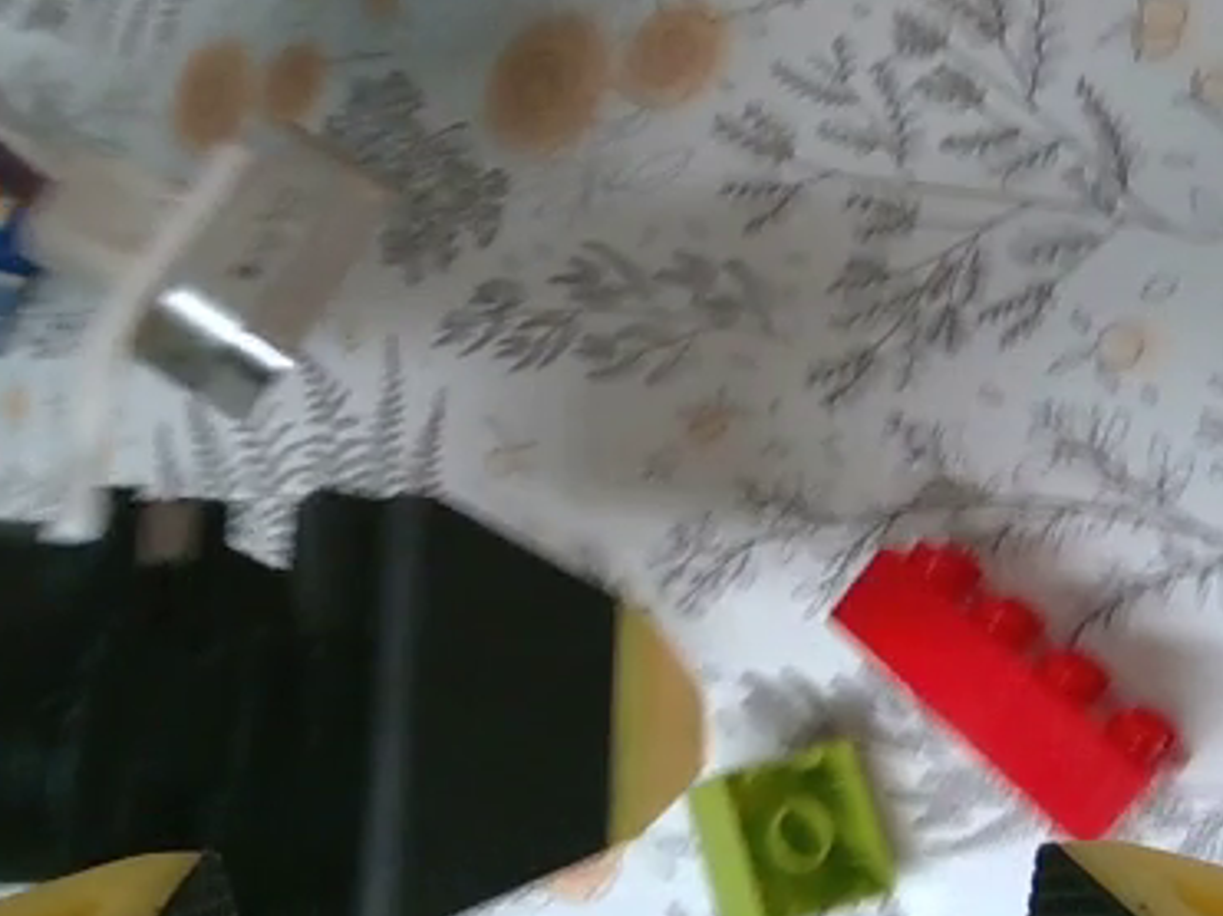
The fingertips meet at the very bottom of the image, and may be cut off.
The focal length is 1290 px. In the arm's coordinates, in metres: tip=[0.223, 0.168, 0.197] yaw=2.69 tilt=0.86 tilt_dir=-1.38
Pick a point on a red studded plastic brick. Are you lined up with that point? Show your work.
Red studded plastic brick: pixel (1030, 706)
Going straight down, the gripper lands at: (1147, 782)
Error right in the image: about -0.019 m
Error up in the image: about 0.013 m
Image right, in the arm's axes = (cos(yaw), sin(yaw)) = (cos(2.69), sin(2.69)) = (-0.900, 0.436)
Image up, in the arm's axes = (-sin(yaw), cos(yaw)) = (-0.436, -0.900)
Move = error right * image right + error up * image up = -0.019 * (-0.900, 0.436) + 0.013 * (-0.436, -0.900) = (0.011, -0.020) m
Target = tip + move = (0.223, 0.168) + (0.011, -0.020) = (0.234, 0.148) m
Distance to move = sqrt(0.011^2 + (-0.020)^2) = 0.023 m
Lined up (within 0.02 m)? 0.023 >= 0.02, so no
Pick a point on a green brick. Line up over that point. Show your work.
Green brick: pixel (796, 848)
Going straight down, the gripper lands at: (1147, 782)
Error right in the image: about -0.072 m
Error up in the image: about -0.014 m
Image right, in the arm's axes = (cos(yaw), sin(yaw)) = (cos(2.69), sin(2.69)) = (-0.900, 0.436)
Image up, in the arm's axes = (-sin(yaw), cos(yaw)) = (-0.436, -0.900)
Move = error right * image right + error up * image up = -0.072 * (-0.900, 0.436) + (-0.014) * (-0.436, -0.900) = (0.071, -0.019) m
Target = tip + move = (0.223, 0.168) + (0.071, -0.019) = (0.294, 0.149) m
Distance to move = sqrt(0.071^2 + (-0.019)^2) = 0.073 m
Lined up before moving (within 0.02 m)? 0.073 >= 0.02, so no
